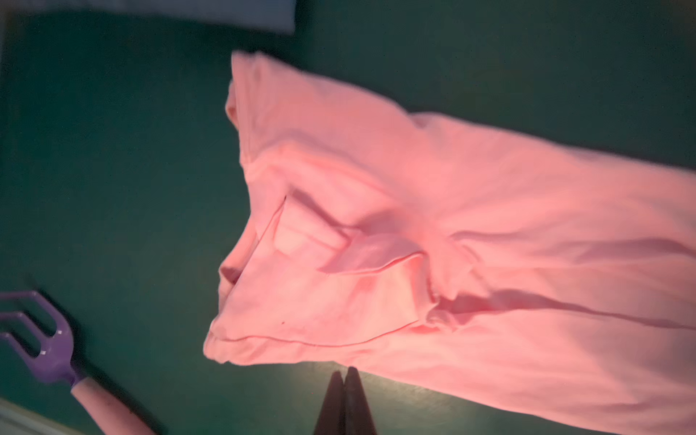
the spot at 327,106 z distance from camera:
21.0 cm
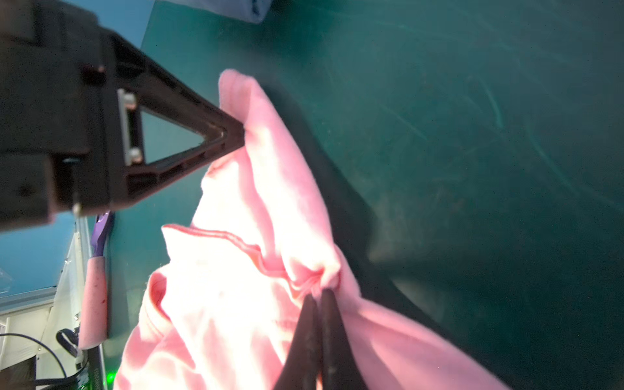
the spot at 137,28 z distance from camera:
28.7 cm
